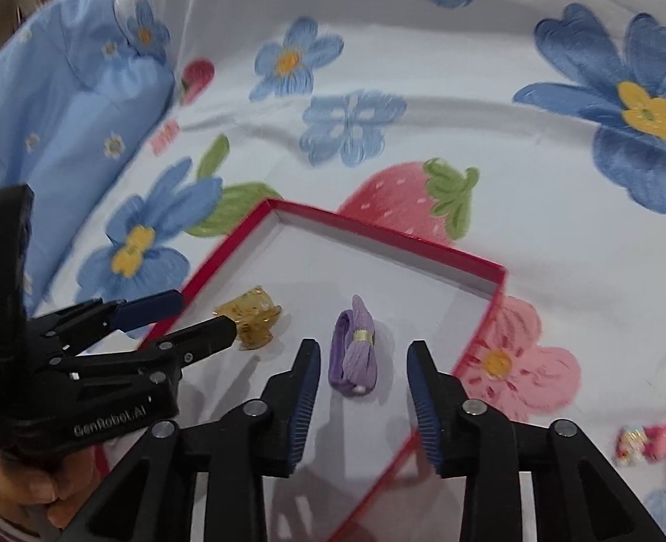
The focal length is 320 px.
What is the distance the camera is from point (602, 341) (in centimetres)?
11.6

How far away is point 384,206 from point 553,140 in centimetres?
14.9

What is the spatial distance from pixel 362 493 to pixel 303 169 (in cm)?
27.8

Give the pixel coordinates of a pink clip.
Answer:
(660, 443)

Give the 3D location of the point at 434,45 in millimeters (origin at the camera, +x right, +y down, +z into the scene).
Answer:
(103, -241, 260)

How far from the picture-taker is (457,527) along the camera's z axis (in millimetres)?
101

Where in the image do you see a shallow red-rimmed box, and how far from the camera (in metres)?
[384,232], 0.191 metres

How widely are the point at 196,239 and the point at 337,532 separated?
27.9cm

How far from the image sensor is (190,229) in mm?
308

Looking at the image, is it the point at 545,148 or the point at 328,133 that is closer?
the point at 545,148

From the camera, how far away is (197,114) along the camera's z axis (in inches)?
17.01

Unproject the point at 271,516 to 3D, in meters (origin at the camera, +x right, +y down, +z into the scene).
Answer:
(-0.037, 0.135, 0.133)

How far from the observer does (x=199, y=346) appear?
14.9 centimetres

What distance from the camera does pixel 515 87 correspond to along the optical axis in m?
0.22

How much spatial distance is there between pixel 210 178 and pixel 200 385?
0.24 metres

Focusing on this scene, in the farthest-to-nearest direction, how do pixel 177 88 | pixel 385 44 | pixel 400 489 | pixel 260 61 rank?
pixel 177 88
pixel 260 61
pixel 385 44
pixel 400 489

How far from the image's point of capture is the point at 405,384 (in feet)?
0.51

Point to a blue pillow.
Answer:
[46,111]

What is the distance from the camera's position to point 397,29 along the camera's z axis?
0.891ft

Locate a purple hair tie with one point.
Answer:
(355, 350)

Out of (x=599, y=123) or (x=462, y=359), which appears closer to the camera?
(x=462, y=359)
